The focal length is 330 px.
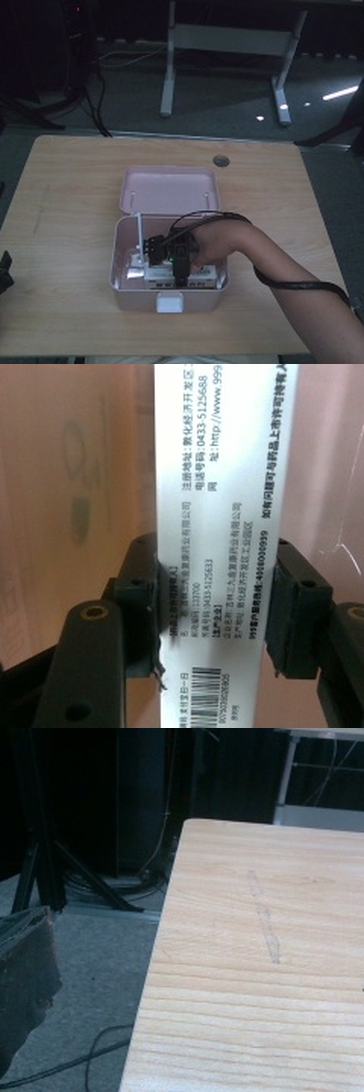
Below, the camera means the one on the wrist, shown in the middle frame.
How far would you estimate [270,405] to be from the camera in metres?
0.069

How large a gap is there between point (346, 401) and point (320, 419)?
0.48 inches

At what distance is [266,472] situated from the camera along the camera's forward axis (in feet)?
0.245

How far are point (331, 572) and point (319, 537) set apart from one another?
0.072 ft

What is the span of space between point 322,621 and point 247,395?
53 millimetres

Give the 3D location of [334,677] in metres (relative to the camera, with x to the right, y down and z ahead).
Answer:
(0.032, 0.028, 0.069)

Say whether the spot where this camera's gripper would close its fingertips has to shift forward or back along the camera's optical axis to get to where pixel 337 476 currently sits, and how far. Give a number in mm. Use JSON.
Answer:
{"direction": "forward", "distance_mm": 46}

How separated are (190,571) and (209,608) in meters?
0.012

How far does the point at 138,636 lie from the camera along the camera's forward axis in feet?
0.254

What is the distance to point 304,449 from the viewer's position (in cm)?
15.6

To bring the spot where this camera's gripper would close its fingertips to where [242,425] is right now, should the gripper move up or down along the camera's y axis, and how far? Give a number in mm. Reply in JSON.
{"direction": "up", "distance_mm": 32}

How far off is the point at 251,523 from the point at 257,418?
0.024 m

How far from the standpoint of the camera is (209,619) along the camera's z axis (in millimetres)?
90

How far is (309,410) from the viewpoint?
5.86 inches

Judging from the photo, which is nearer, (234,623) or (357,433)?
(234,623)

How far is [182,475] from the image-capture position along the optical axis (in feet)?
0.248

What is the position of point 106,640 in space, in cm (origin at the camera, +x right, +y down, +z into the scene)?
(-1.4, 1.8, 6.2)

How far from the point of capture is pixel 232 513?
0.079 meters

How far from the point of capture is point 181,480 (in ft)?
0.250

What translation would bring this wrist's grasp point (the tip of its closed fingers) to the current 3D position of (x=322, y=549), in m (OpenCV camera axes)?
(0.067, -0.004, 0.062)

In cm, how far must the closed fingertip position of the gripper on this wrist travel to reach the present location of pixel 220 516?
3.6

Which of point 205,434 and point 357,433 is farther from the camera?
point 357,433

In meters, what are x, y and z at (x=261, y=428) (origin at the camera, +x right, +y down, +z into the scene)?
(0.017, -0.025, 0.071)

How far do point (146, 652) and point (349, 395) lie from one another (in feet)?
0.456

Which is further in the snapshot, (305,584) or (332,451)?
(332,451)
